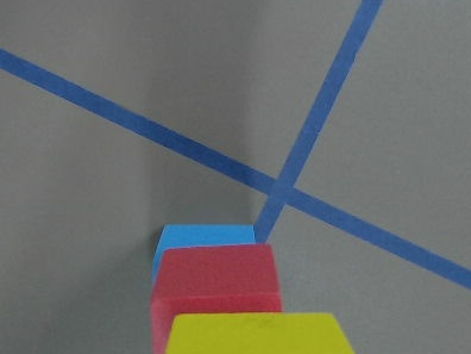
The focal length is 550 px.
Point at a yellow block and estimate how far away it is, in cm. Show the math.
Position in the image: (261, 349)
Edge pixels: (167, 348), (351, 348)
Size in the image = 351 − 167 = 184 px
Physical size ≈ 4.9 cm
Depth = focal length × physical size / size in the image = 550 × 4.9 / 184 = 14.6 cm
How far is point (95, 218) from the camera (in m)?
0.30
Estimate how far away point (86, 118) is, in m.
0.30
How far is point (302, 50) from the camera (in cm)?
29.4
